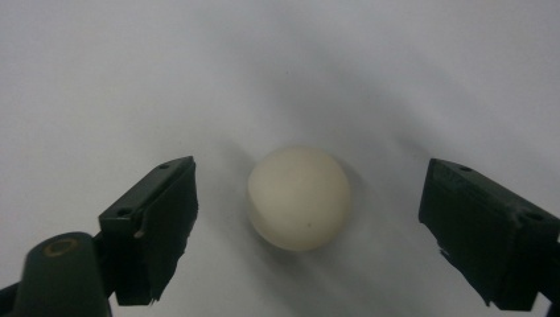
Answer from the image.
What is the range offset of the point at 83,42 behind the ball seen at 299,197? Report lengths in cm.

4.9 centimeters.

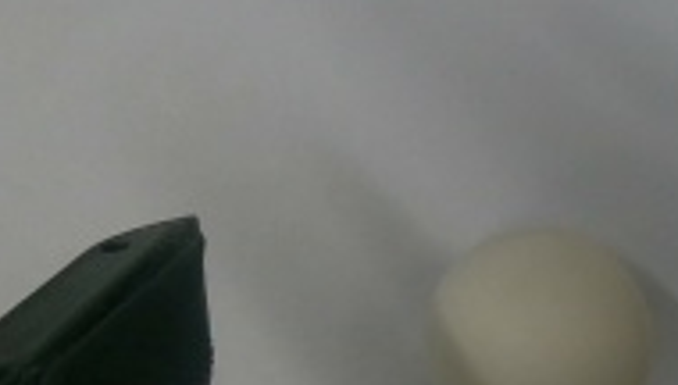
What is the range offset of the point at 230,240 behind the small cream ball seen at 537,340? Report lengths in cm.

5.3 centimeters.

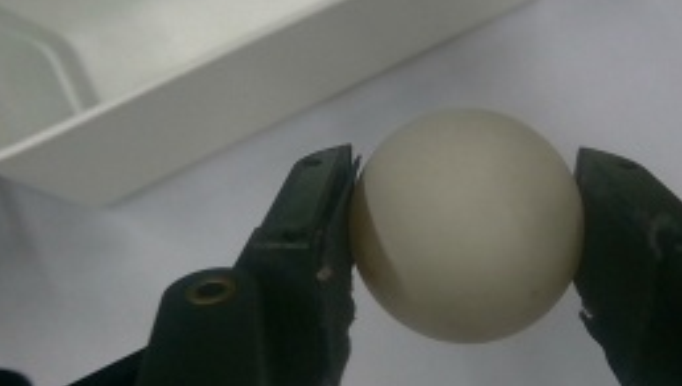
What is the range offset of the point at 300,117 behind the smooth cream-white ball seen at 466,239? Report lengths in cm.

20.1 centimeters.

